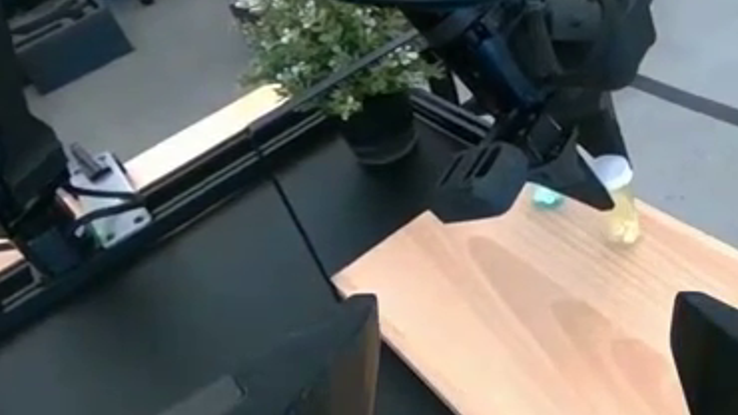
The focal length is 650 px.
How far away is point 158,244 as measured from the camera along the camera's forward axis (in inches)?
25.99

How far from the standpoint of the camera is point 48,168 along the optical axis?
602mm

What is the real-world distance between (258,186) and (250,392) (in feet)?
2.03

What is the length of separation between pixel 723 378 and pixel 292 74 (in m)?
0.48

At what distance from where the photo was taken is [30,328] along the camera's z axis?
624 mm

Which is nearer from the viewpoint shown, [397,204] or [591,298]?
[591,298]

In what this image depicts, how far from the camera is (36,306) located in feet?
2.07

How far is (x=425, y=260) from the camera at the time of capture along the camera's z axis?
459mm

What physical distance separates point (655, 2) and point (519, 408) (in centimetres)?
246.2

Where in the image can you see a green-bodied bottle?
[557,198]

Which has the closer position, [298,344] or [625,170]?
[298,344]

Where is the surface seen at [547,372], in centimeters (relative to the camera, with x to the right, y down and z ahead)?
(10.2, 9.4, 35.8)

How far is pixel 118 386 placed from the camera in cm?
53.1

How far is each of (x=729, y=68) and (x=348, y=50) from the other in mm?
1887

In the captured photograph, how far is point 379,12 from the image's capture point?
0.52 m

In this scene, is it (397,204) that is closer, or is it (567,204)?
(567,204)

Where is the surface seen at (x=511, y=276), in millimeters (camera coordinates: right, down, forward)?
(96, 46, 421)

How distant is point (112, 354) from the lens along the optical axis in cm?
56.2
